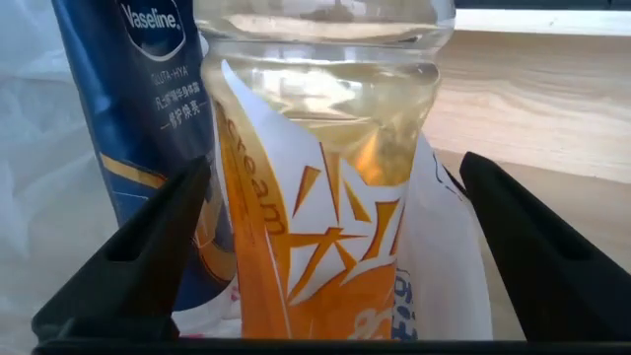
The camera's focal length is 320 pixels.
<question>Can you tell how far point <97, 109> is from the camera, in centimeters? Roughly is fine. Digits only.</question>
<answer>12</answer>
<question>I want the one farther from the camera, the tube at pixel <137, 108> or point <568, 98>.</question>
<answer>point <568, 98></answer>
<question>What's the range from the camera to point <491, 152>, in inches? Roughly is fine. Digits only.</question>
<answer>17</answer>
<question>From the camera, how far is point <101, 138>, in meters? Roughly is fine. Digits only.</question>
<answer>0.12</answer>
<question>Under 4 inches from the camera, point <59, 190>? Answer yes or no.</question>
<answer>No</answer>
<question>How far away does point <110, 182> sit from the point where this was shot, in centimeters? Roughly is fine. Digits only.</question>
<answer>13</answer>
